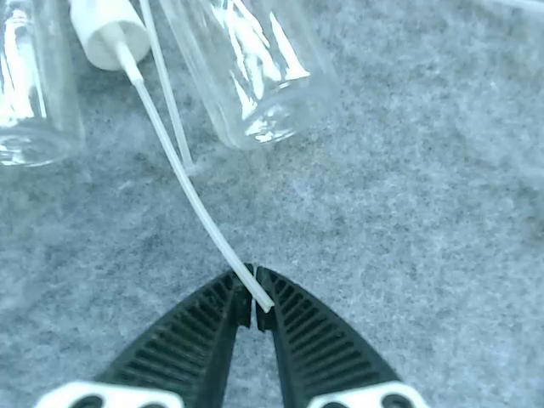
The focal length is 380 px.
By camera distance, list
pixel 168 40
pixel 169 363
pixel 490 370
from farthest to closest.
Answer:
pixel 168 40
pixel 490 370
pixel 169 363

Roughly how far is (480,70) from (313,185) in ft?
0.251

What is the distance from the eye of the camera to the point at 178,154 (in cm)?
14.2

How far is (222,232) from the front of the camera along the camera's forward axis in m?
0.138

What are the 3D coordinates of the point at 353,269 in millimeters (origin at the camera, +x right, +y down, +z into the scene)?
(25, 23, 135)

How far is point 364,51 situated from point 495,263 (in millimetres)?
91

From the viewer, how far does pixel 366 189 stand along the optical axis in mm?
139

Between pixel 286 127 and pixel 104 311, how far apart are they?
0.302ft

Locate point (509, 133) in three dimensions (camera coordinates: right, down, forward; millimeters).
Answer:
(83, -26, 140)

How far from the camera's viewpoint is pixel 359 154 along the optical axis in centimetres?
14.1

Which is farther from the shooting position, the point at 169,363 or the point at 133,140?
the point at 133,140

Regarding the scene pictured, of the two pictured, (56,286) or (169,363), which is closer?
(169,363)

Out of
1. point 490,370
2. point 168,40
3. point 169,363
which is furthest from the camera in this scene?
point 168,40

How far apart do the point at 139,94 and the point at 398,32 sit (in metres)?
0.101

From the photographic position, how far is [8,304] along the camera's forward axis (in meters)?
0.137

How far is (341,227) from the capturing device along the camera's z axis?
0.137m

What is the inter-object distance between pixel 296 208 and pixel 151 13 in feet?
0.318

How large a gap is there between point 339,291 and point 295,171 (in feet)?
0.151

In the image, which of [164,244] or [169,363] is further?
[164,244]

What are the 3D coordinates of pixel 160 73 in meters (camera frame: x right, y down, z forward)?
(-0.046, -0.050, 0.147)

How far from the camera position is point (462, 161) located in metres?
0.139

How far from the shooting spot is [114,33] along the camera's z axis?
0.432ft

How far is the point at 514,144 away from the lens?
139mm
